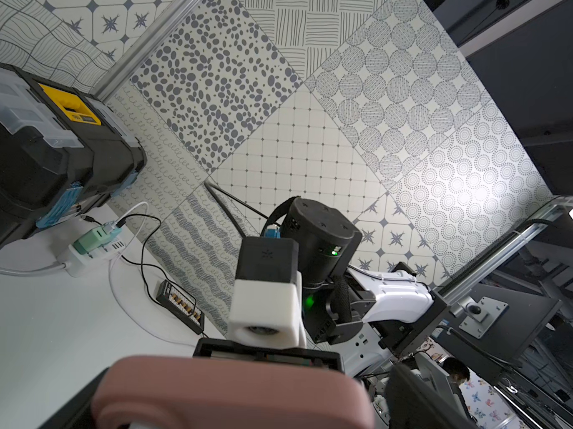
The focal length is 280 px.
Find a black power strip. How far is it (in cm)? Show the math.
Pixel: (181, 304)
Edge pixels: (159, 286), (204, 323)
Span in pixels = √((204 − 159)² + (323 − 286)²) = 58 px
Physical span ≈ 14.1 cm
Distance = focal length × physical span ÷ span in pixels = 280 × 14.1 ÷ 58 = 68.1 cm
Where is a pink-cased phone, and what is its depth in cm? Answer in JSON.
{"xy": [192, 417], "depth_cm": 7.0}
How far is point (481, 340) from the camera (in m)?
0.696
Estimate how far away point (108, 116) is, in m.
0.625
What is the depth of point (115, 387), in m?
0.071
